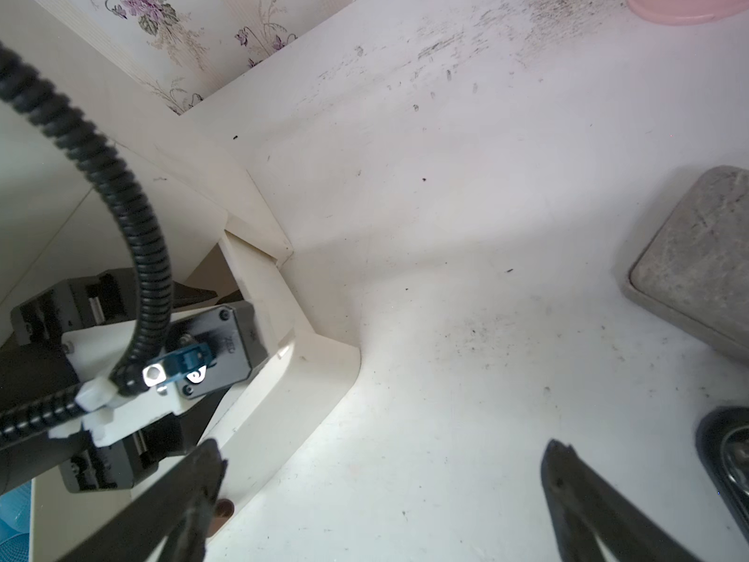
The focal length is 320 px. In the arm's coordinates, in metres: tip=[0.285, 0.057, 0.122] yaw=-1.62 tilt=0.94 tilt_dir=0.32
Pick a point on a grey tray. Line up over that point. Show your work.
Grey tray: at (727, 273)
Where the gripper would land: (464, 439)
Offset right in the image ≈ 0.128 m
Offset up in the image ≈ 0.066 m
Image right, in the arm's axes = (cos(yaw), sin(yaw)) = (cos(-1.62), sin(-1.62)) = (-0.049, -0.999)
Image up, in the arm's axes = (-sin(yaw), cos(yaw)) = (0.999, -0.049)
Move = offset right × image right + offset up × image up = 0.128 × (-0.049, -0.999) + 0.066 × (0.999, -0.049) = (0.060, -0.131) m
Goal = tip + move = (0.285, 0.057) + (0.060, -0.131) = (0.345, -0.074) m
Distance to move = √(0.060² + (-0.131)²) = 0.144 m
Lined up already (within 0.02 m)? 0.144 ≥ 0.02, so no
